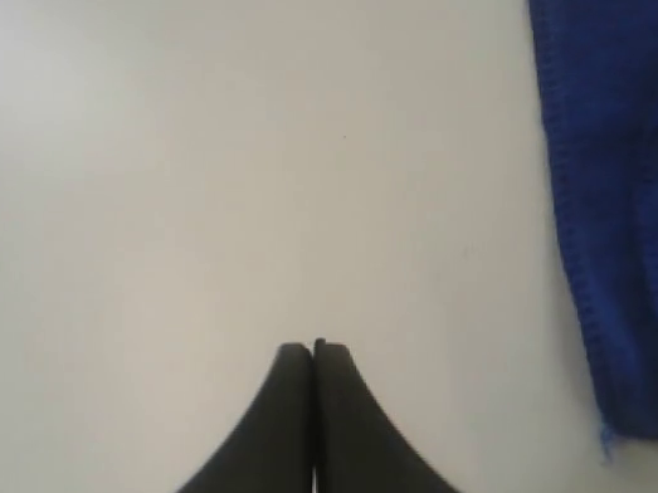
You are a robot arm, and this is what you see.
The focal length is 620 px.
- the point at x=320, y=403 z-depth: 3.7 inches
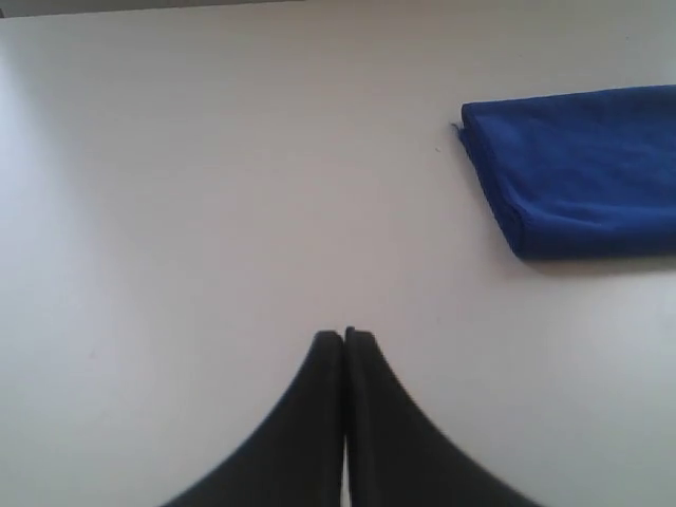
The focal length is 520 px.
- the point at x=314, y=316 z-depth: 10.8 inches
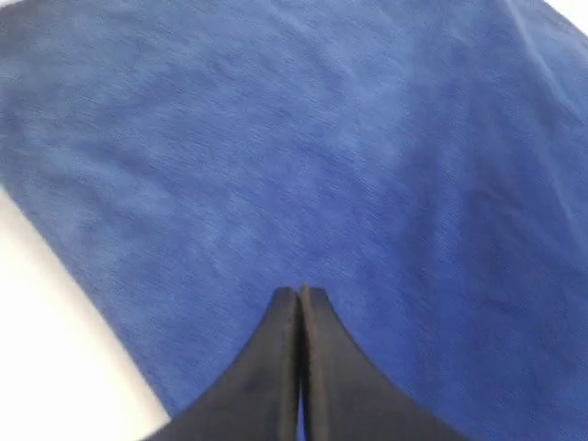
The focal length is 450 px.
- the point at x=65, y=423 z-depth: 6.9 inches
